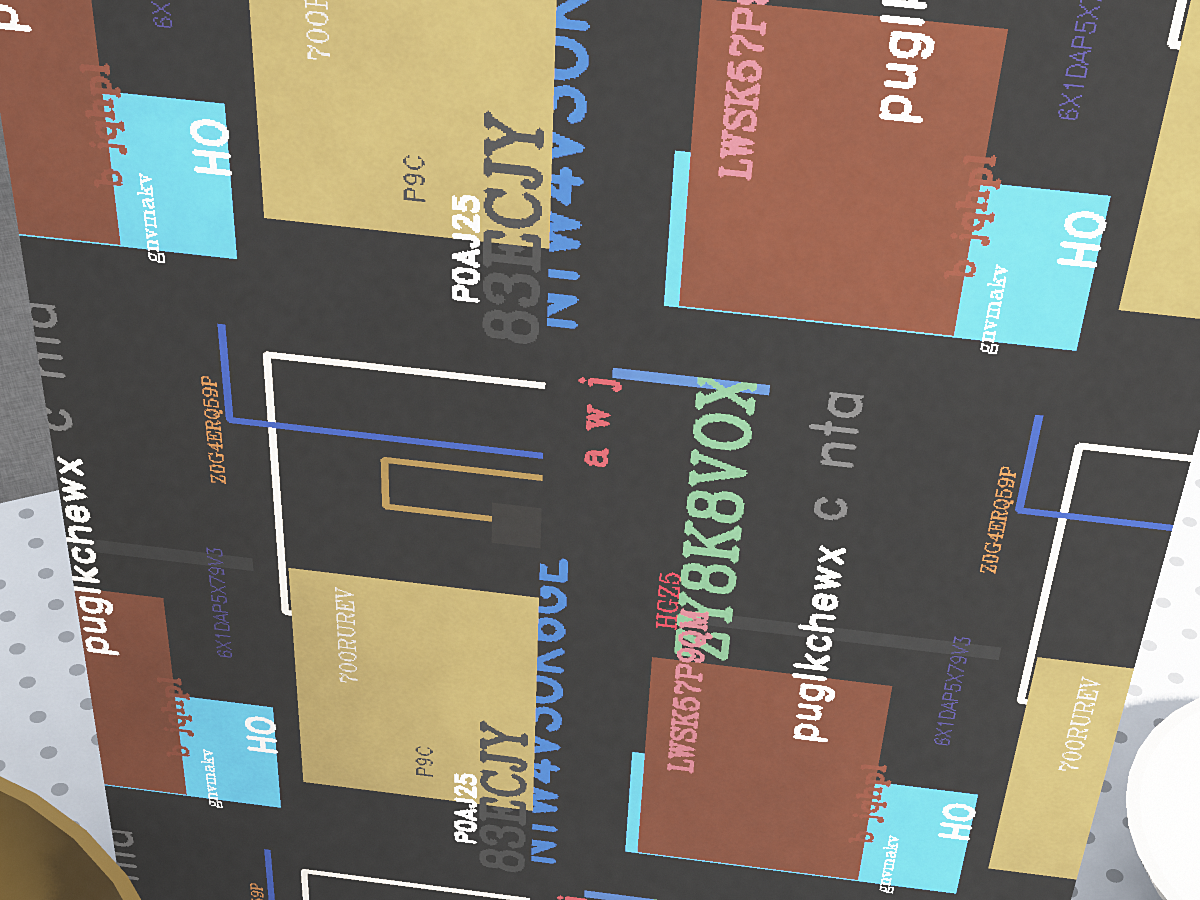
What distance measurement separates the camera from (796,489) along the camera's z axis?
0.376m

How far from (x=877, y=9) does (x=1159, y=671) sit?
0.942 feet

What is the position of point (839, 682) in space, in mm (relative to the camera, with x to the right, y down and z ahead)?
(43, 41, 404)

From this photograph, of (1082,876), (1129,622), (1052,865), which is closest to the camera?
(1129,622)

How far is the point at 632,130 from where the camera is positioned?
1.101 feet

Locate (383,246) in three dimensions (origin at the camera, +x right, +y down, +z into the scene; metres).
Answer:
(-0.034, -0.032, 0.355)

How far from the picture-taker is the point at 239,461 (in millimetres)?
389

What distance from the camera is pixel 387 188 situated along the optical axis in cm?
34.8

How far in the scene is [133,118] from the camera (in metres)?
0.346

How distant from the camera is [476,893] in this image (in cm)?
45.6

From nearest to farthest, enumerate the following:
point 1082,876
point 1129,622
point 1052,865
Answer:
point 1129,622, point 1052,865, point 1082,876

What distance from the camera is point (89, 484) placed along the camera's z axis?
0.397 m

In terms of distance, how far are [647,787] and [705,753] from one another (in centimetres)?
1.5

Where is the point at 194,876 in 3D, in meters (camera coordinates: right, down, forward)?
(-0.083, 0.087, 0.464)

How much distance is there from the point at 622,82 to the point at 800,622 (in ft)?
0.363

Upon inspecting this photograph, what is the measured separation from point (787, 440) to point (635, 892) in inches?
4.78

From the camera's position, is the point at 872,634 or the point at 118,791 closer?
the point at 872,634

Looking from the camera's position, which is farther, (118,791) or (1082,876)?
(1082,876)

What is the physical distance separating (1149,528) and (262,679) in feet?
0.538

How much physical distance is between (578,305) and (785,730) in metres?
0.100

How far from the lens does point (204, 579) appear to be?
1.339 feet

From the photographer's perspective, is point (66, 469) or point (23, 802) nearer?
point (66, 469)

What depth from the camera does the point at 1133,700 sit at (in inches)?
21.77
